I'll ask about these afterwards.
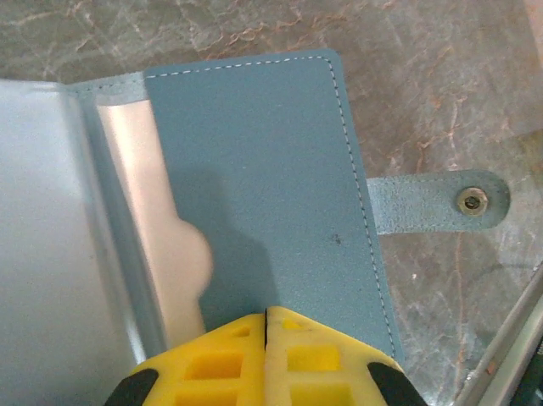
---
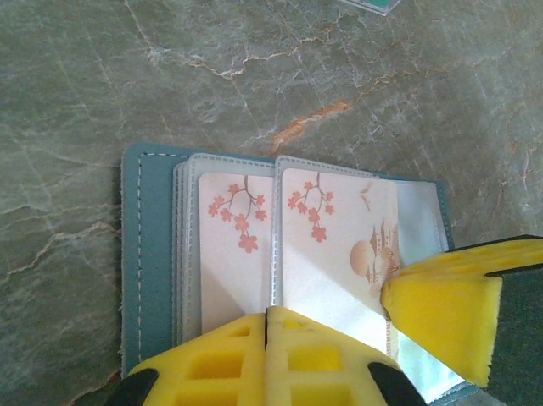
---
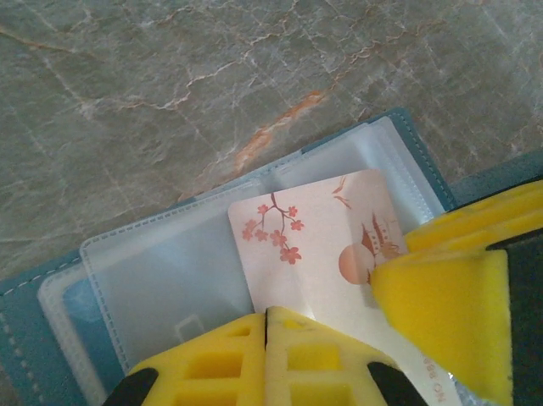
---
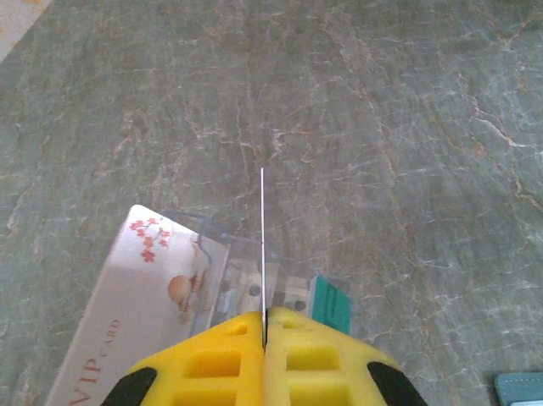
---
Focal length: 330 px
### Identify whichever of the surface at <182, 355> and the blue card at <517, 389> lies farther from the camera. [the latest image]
The blue card at <517, 389>

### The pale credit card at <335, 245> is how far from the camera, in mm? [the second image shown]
About 113 mm

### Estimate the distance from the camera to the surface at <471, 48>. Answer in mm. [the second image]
About 250 mm

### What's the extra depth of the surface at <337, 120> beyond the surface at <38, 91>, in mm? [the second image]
About 63 mm

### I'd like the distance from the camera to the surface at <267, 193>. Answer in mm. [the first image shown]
About 99 mm

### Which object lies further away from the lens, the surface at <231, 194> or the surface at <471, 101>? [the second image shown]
The surface at <471, 101>

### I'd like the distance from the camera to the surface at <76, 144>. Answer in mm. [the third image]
About 98 mm

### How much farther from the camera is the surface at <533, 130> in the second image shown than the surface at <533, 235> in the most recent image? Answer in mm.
67 mm

